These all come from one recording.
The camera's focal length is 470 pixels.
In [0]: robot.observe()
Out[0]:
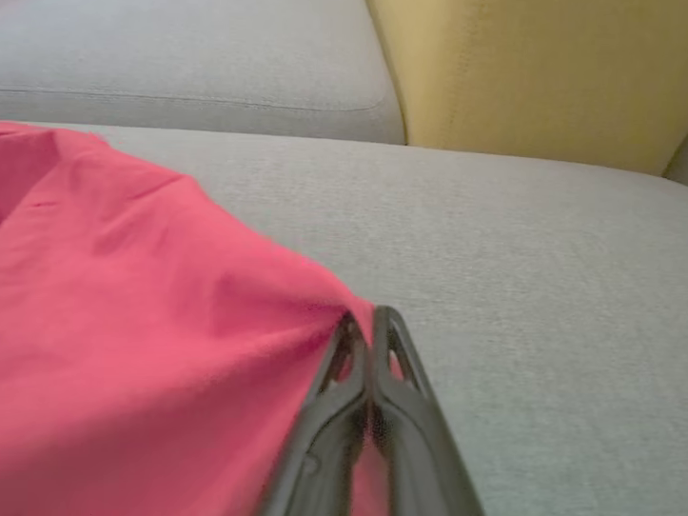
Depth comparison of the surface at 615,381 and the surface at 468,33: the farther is the surface at 468,33.
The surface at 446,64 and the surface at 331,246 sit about 29.5 cm from each other.
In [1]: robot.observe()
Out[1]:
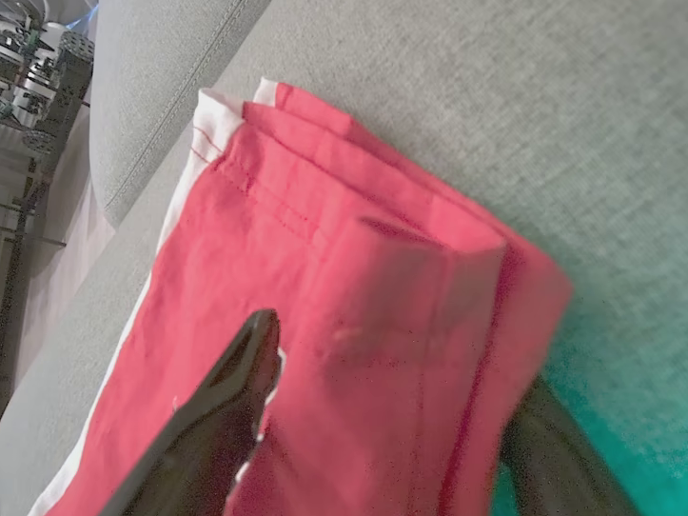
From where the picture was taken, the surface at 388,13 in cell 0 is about 71.6 cm away.
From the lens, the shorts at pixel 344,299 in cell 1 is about 8.2 cm away.
